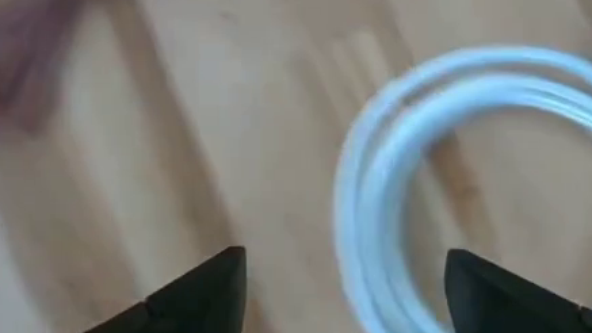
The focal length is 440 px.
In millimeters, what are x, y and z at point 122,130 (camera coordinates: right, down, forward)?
(-74, -15, 191)

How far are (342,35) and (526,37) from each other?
87 mm

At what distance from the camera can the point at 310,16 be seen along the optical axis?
0.202m

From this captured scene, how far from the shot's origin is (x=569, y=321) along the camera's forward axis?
6.6 cm

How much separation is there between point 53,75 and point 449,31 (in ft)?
0.576

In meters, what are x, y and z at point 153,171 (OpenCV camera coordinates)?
(-0.060, 0.002, 0.189)

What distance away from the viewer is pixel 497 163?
196 mm

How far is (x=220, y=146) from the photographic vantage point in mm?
192

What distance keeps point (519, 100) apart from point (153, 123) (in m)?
0.156

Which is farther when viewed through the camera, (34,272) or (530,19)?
(530,19)

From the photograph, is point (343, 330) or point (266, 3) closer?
point (343, 330)

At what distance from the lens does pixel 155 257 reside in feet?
0.603

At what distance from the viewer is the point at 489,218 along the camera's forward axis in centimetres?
19.2

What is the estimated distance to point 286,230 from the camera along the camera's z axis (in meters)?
0.188

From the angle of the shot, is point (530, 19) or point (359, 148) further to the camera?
point (530, 19)

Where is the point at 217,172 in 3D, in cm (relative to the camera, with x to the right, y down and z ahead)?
(-3.4, 0.3, 19.0)

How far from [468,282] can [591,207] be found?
0.480 ft

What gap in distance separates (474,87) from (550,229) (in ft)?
0.240

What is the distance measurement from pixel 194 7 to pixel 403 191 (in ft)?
0.403

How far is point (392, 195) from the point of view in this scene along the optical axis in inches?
7.36

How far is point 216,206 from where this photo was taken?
0.188m
